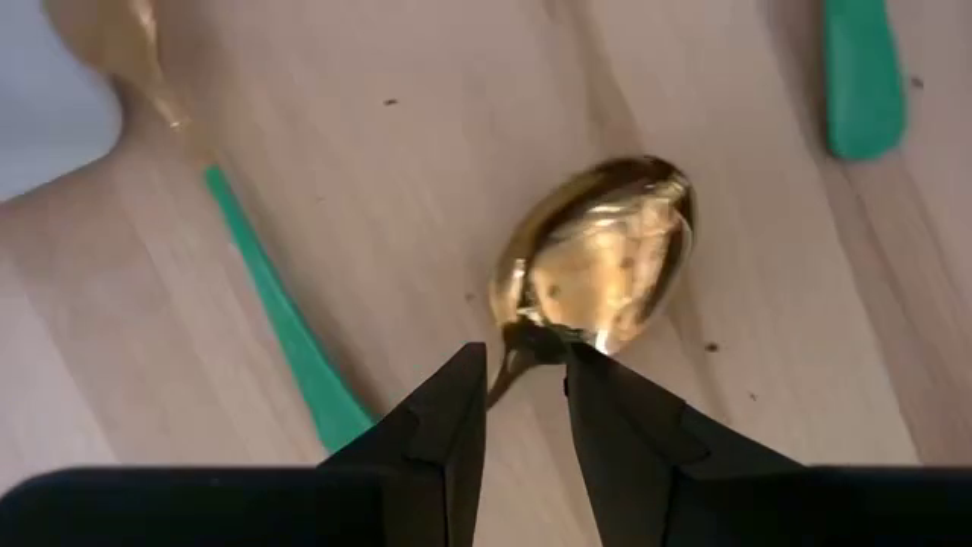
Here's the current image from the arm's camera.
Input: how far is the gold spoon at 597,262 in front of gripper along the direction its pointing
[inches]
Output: About 0.5 inches along the axis.
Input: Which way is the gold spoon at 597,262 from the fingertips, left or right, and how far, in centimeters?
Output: From here, 1.5 centimeters right.
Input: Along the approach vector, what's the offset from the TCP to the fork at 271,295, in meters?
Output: The fork at 271,295 is 0.038 meters ahead.
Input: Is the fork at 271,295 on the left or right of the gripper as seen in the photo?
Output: I'd say left.
